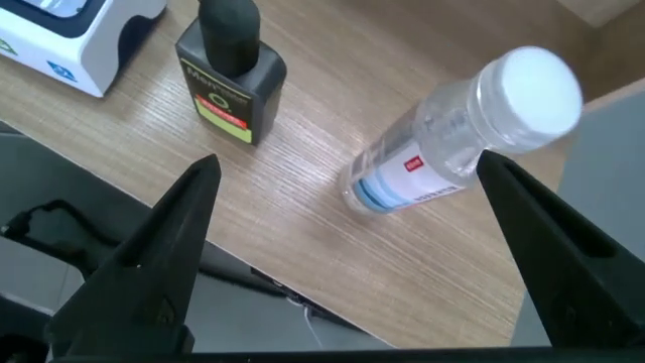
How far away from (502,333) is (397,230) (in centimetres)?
15.2

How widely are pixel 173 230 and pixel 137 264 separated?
0.012 m

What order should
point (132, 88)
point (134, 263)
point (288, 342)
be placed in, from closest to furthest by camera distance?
point (134, 263), point (132, 88), point (288, 342)

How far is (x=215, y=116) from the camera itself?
28.1cm

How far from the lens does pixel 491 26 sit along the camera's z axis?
1.239ft

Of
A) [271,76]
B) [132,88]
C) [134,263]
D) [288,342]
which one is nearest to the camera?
[134,263]

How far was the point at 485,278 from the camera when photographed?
1.097 ft

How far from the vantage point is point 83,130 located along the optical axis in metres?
0.284

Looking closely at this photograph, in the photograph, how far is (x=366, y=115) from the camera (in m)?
0.331

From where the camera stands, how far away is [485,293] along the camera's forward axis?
33.2cm

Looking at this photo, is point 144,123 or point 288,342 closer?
point 144,123

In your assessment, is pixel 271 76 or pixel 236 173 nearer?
pixel 271 76

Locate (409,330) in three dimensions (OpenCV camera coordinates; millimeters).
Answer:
(81, 138, 304)

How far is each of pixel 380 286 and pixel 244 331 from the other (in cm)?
90.7

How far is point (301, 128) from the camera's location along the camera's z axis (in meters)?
0.319

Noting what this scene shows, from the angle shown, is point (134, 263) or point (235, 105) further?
point (235, 105)

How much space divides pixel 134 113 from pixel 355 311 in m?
0.267

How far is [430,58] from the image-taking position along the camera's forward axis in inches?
13.88

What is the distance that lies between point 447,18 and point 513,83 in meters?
0.281

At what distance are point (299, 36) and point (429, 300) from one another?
28.6cm

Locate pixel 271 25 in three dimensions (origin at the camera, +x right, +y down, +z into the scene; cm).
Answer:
(-4.9, -15.2, 32.2)

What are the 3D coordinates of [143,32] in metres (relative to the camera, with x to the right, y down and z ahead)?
(-0.165, -0.137, 0.303)

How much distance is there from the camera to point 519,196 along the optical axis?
0.320 feet
